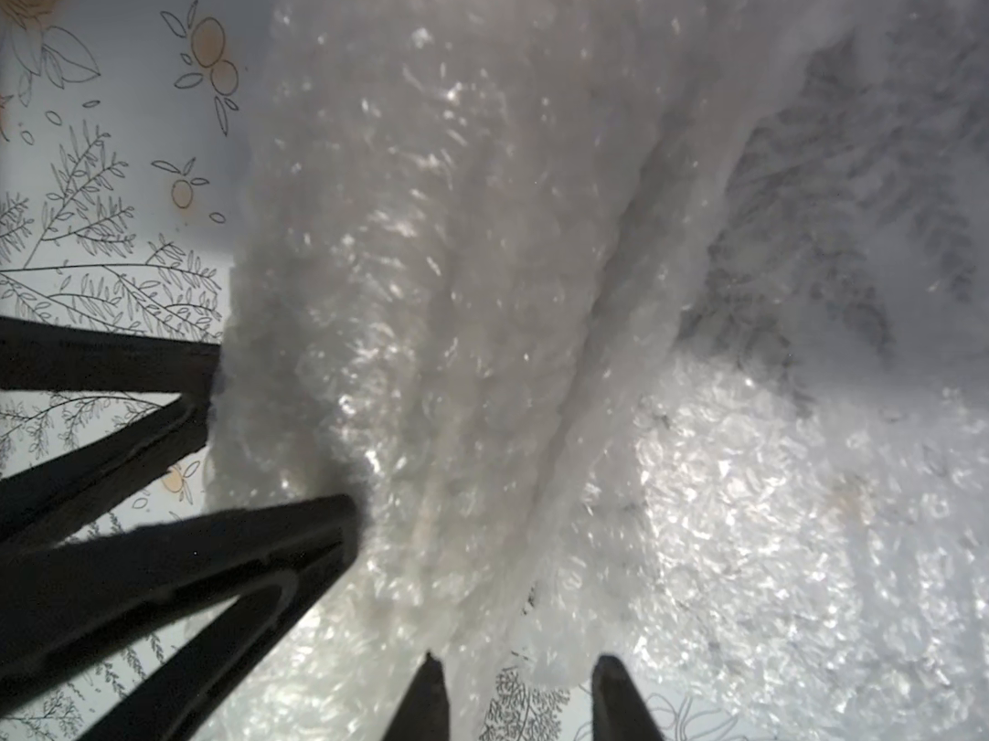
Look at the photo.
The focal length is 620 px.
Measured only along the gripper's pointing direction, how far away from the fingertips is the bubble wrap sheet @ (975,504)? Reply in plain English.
1.5 in more.
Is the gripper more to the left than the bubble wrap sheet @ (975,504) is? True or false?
True
